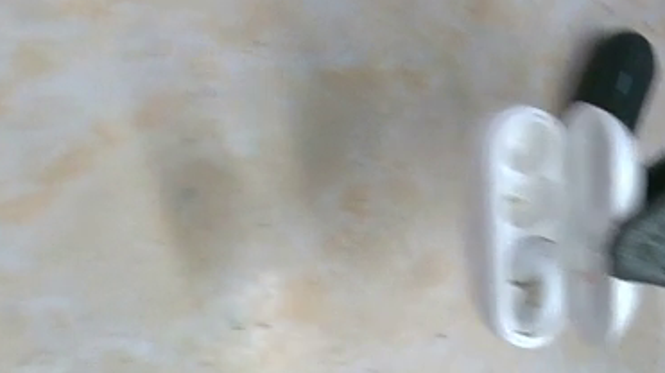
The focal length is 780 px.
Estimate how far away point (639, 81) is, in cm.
38.5
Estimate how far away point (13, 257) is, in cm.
25.6
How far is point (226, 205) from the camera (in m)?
0.296
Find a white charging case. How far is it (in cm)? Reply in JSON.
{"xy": [563, 174], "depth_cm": 21.0}
